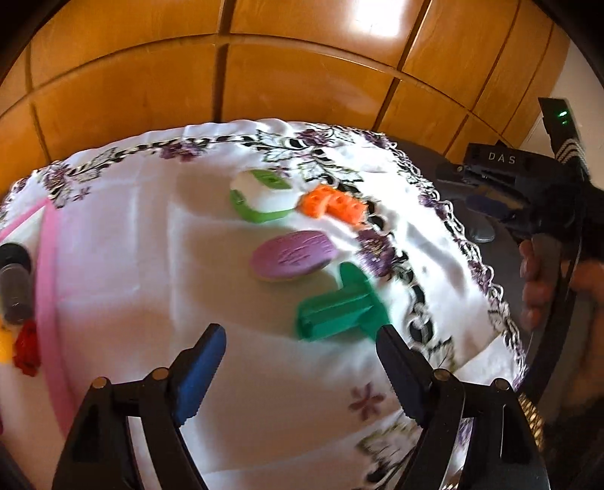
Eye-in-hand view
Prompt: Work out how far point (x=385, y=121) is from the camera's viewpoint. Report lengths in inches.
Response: 19.4in

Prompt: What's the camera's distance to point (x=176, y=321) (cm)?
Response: 14.8cm

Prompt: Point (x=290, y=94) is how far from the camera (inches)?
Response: 14.6in

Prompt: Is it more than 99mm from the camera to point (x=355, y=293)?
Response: yes

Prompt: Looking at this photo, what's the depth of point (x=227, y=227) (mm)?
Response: 208mm

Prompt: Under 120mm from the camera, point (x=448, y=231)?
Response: no

